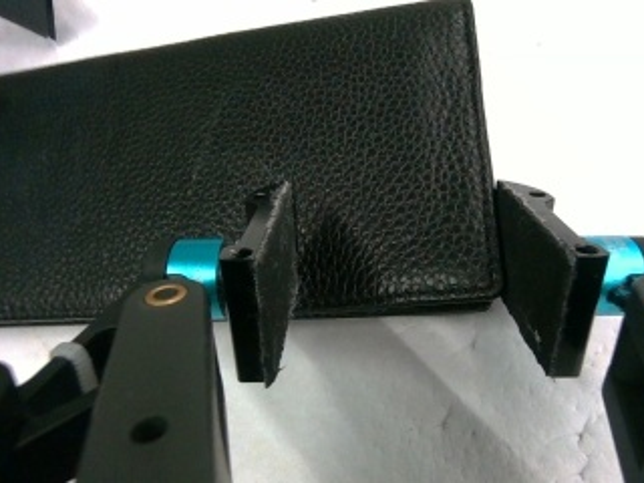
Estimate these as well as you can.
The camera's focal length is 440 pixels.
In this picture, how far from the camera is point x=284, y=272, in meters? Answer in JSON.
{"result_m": 0.087}
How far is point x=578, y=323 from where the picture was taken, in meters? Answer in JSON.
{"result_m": 0.069}
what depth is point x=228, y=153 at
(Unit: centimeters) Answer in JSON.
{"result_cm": 11.5}
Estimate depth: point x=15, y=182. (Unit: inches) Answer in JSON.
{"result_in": 5.3}
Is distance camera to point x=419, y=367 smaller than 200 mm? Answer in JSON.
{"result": true}
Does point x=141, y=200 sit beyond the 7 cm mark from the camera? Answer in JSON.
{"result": true}
